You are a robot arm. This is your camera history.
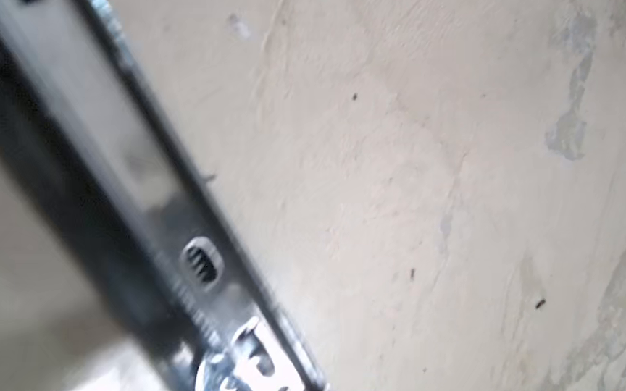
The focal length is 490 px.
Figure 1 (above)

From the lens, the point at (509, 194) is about 8.2 inches away.
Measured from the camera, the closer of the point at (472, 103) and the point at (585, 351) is the point at (472, 103).
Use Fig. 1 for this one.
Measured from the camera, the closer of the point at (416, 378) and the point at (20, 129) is the point at (20, 129).
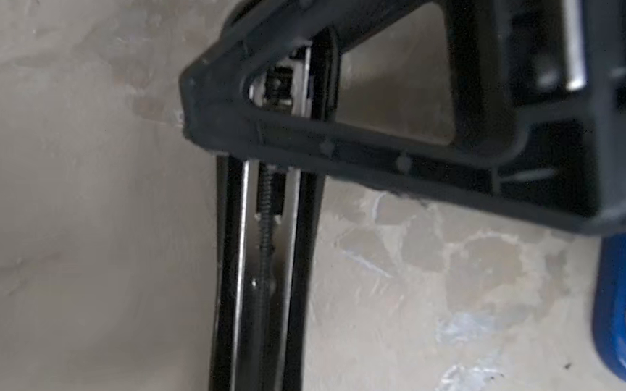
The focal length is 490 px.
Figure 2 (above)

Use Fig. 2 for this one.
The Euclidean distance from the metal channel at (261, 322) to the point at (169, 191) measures 2.1 inches.
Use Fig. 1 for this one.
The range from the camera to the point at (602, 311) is 10.9 inches.
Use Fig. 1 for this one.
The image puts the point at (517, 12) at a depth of 7.7 inches.
